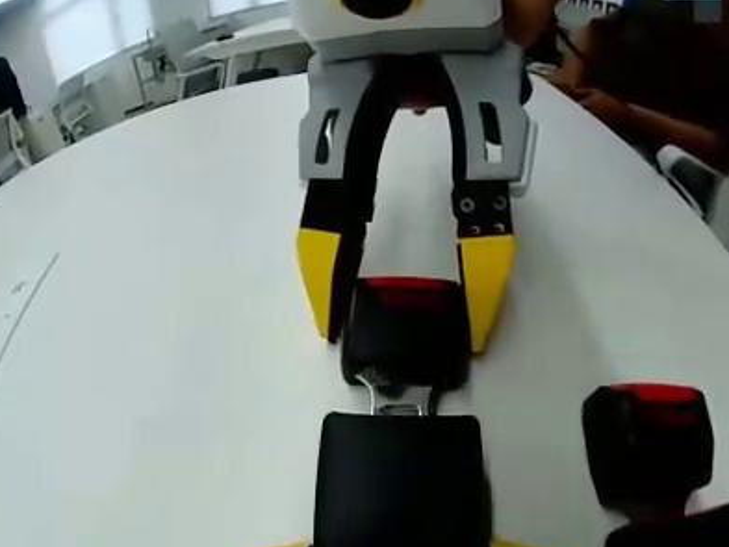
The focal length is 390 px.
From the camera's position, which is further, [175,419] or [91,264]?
[91,264]

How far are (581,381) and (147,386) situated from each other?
20.2cm

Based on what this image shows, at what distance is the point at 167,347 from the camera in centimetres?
18.2

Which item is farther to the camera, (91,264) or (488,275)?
(91,264)

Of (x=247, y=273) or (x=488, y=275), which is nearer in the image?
(x=488, y=275)

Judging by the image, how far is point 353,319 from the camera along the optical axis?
152mm

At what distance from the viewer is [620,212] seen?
0.804ft

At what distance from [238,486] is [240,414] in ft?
0.105

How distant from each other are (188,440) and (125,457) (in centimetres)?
3.5

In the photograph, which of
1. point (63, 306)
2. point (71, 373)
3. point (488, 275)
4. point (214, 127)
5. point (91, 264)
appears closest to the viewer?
point (488, 275)

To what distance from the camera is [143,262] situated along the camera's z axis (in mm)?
241

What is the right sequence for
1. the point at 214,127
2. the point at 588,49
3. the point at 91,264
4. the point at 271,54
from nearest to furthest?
the point at 91,264 → the point at 214,127 → the point at 588,49 → the point at 271,54

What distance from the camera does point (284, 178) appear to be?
297 millimetres

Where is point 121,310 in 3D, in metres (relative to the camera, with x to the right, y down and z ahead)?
(-0.149, 0.015, 0.208)

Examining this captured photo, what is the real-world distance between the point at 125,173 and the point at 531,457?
46.5cm

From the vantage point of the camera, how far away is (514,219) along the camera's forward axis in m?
0.236

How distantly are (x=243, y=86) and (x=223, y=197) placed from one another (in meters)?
0.413

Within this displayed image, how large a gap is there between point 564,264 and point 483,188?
0.093m

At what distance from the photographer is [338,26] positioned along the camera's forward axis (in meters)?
0.130

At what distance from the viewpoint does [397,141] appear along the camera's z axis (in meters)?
0.332

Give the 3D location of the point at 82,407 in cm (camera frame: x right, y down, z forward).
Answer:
(-15.0, 6.0, 15.9)

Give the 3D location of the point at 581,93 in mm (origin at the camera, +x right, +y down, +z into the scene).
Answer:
(456, -425, 709)

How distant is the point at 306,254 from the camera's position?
165mm
